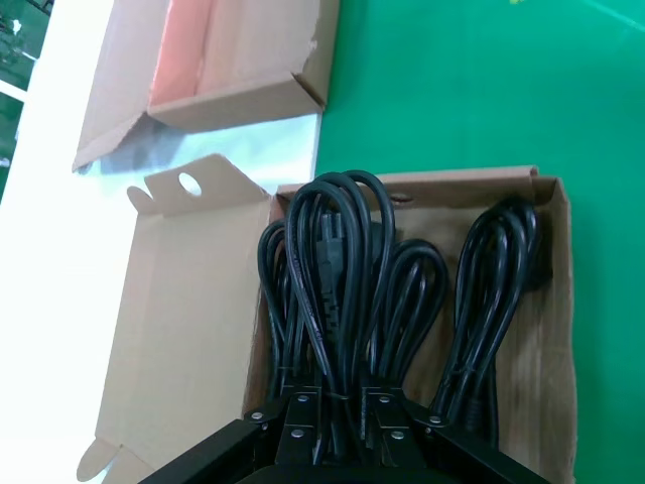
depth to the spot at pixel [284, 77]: 31.1 cm
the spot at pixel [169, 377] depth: 35.0 cm
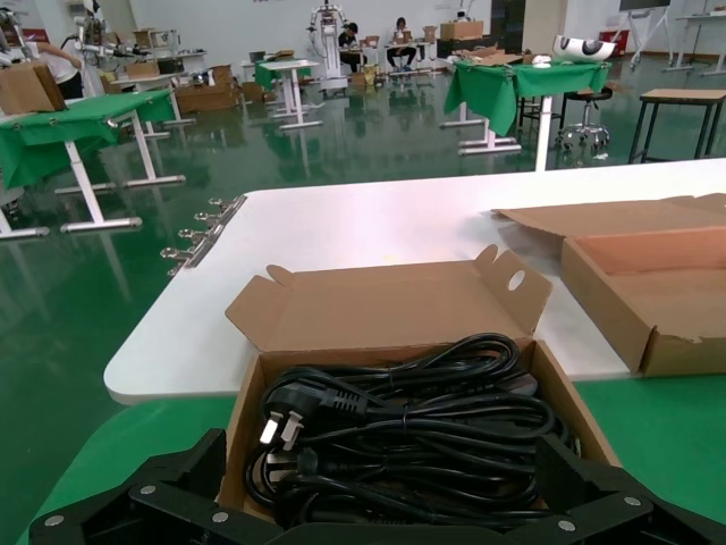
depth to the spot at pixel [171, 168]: 392.0 cm
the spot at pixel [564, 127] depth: 363.3 cm
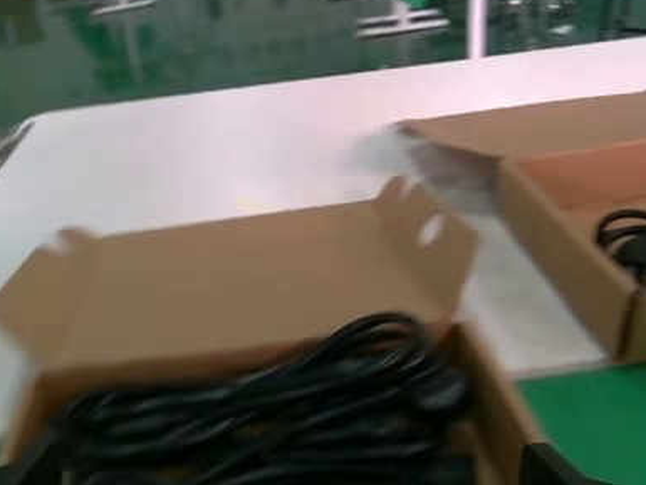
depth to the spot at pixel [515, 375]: 40.0 cm
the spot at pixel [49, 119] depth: 83.1 cm
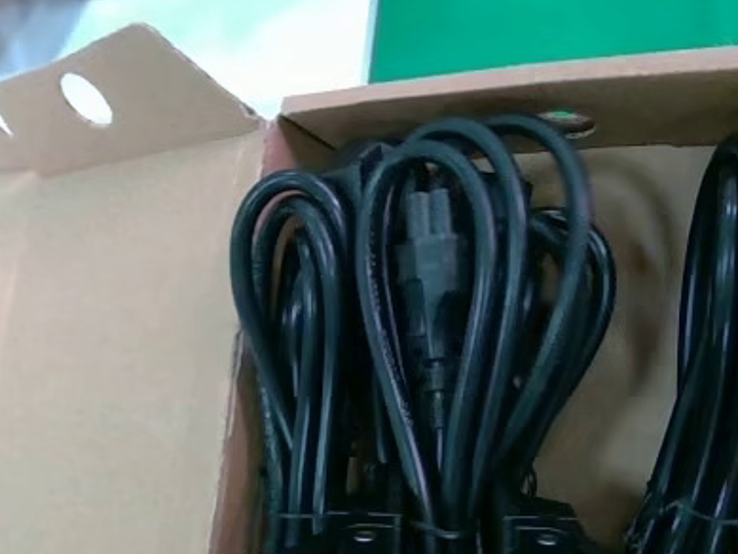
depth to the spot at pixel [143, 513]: 27.1 cm
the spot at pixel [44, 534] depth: 30.6 cm
